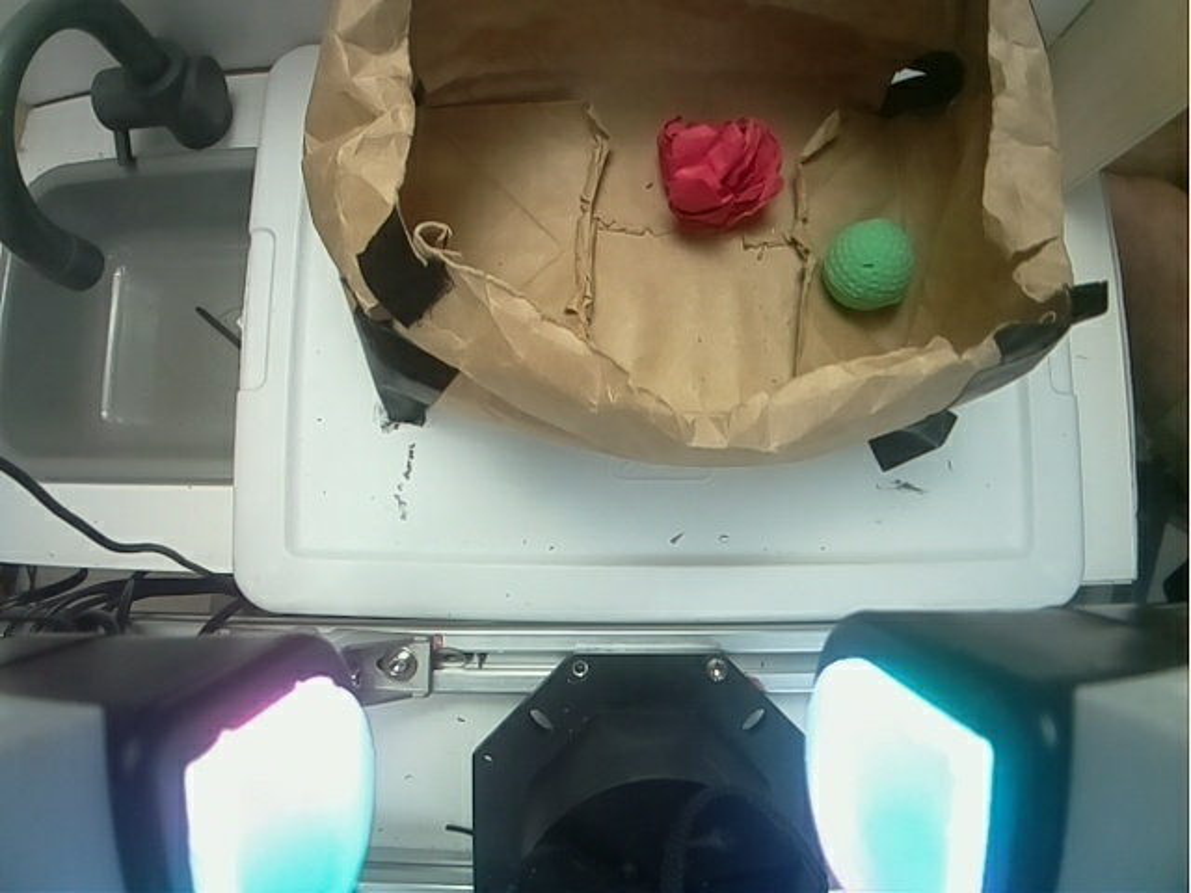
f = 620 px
In the picture, would the green ball be moved right or left to get to the brown paper bag at (494, 222)?
A. right
B. left
=> B.
Would you say the green ball is narrower than 2 cm?
A. Yes
B. No
=> B.
The dark faucet at (159, 88) needs to end up where the green ball at (869, 255) is; how far left/right, up/down and forward/back should it go by the camera's axes?
A. 33.1 cm left, 9.6 cm down, 2.4 cm back
B. 33.1 cm left, 9.6 cm up, 2.4 cm back
C. 33.1 cm right, 9.6 cm down, 2.4 cm back
D. 33.1 cm right, 9.6 cm up, 2.4 cm back
=> C.
To get the brown paper bag at (494, 222) to the dark faucet, which way does it have to go in the frame: down or up?
A. up
B. down
=> A.
